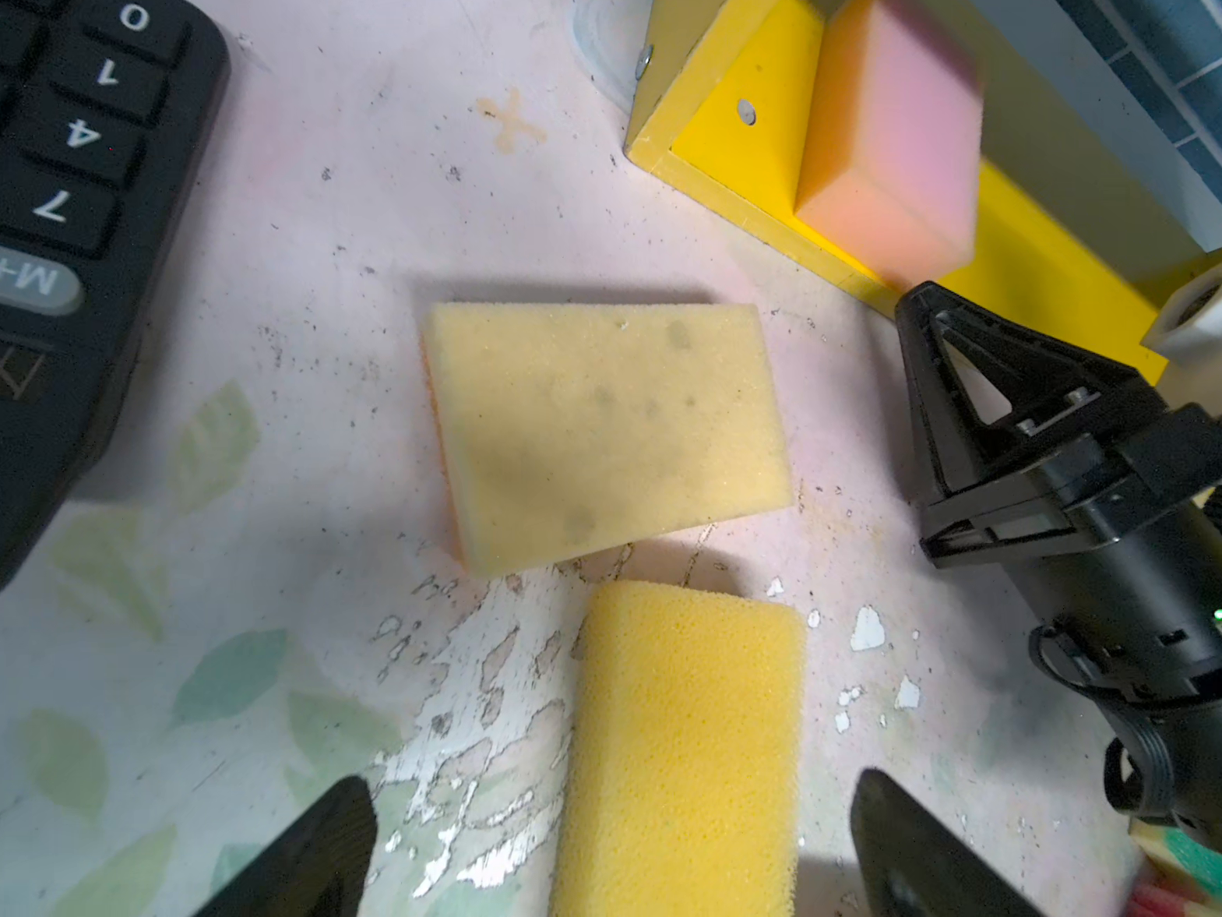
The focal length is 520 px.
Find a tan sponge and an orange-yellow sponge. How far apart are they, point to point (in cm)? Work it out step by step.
Tan sponge: pixel (608, 427), depth ≈ 15.7 cm
Orange-yellow sponge: pixel (680, 752), depth ≈ 15.0 cm
Gap in the image plane ≈ 8.9 cm
Depth gap = 15.7 − 15.0 = 0.7 cm
Distance = √(gap in the image plane² + depth gap²) = √(8.9² + 0.7²) = 8.9 cm
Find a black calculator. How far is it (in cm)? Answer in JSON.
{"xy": [1, 224], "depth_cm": 10.2}
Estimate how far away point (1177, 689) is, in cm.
15.4
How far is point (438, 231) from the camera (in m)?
0.16
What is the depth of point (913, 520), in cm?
24.5
